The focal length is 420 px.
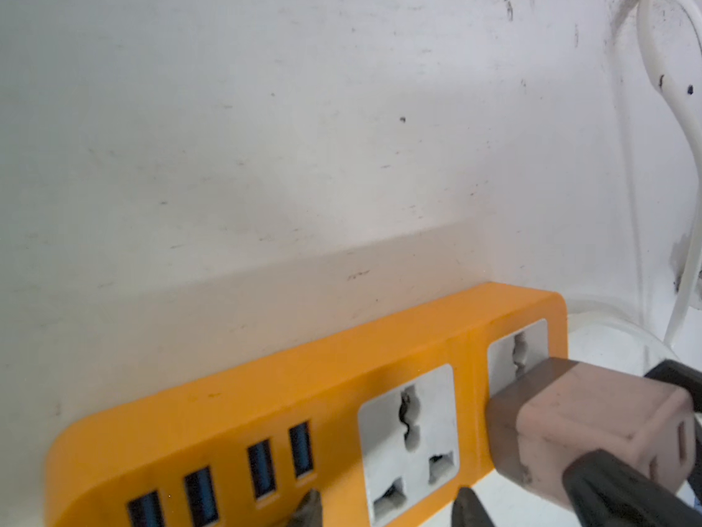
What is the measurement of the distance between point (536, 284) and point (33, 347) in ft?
0.59

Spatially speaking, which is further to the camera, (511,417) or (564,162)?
(564,162)

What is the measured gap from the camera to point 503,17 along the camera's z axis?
168 mm

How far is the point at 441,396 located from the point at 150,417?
0.07m

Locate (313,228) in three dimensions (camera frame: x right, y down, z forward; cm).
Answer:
(-1.1, -1.0, 12.8)

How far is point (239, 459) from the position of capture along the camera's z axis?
88 mm

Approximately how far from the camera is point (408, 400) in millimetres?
116

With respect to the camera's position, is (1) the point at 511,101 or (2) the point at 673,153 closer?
(1) the point at 511,101

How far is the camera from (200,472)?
0.09 m

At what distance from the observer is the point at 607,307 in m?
0.23

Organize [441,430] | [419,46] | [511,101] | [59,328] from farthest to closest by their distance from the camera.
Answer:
[511,101], [419,46], [441,430], [59,328]

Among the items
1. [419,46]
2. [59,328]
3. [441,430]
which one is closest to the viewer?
[59,328]

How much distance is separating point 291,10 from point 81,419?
0.366ft

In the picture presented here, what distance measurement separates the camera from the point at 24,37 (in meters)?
0.09

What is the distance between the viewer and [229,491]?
0.09 meters

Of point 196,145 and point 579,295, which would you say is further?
point 579,295

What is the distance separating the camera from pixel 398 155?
14.3 centimetres

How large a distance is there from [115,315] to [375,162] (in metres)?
0.08

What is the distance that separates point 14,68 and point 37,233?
0.102ft

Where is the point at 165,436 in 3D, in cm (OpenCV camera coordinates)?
(-3.7, 3.3, 8.8)

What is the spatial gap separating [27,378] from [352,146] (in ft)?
0.32

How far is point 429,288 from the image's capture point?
0.15m

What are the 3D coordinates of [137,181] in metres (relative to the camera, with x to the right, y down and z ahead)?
(-0.049, -0.018, 0.104)
